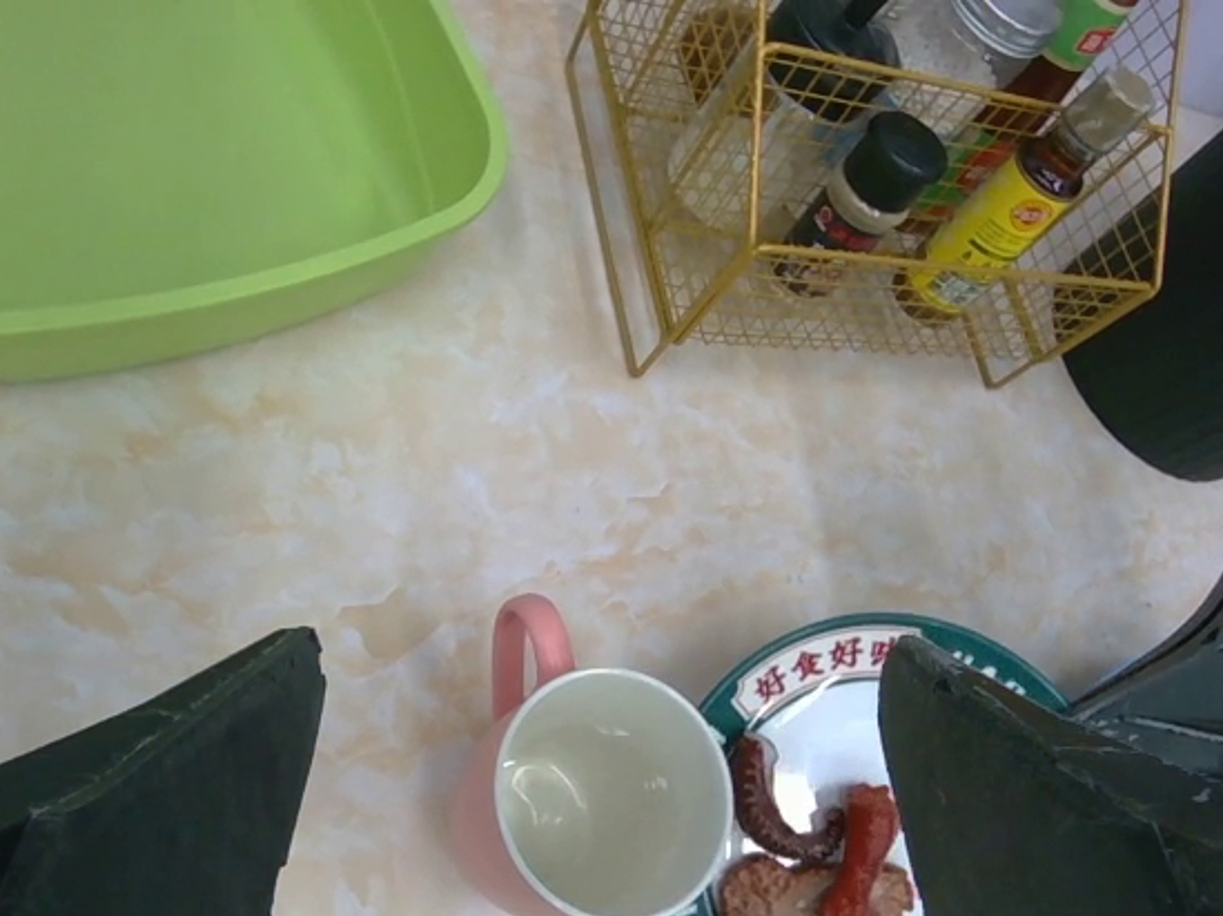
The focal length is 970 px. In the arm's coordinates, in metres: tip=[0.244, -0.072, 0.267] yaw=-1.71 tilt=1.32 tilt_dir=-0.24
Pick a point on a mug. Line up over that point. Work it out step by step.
Mug: at (591, 812)
Spot straight below the gripper: (349, 849)
Offset right in the image ≈ 0.090 m
Offset up in the image ≈ 0.015 m
Image right, in the arm's axes = (cos(yaw), sin(yaw)) = (cos(-1.71), sin(-1.71)) = (-0.139, -0.990)
Image up, in the arm's axes = (-sin(yaw), cos(yaw)) = (0.990, -0.139)
Move = offset right · image right + offset up · image up = 0.090 · (-0.139, -0.990) + 0.015 · (0.990, -0.139) = (0.002, -0.091) m
Target = tip + move = (0.244, -0.072) + (0.002, -0.091) = (0.246, -0.163) m
Distance to move = √(0.002² + (-0.091)²) = 0.091 m
Lined up before moving (within 0.02 m)? 0.091 ≥ 0.02, so no
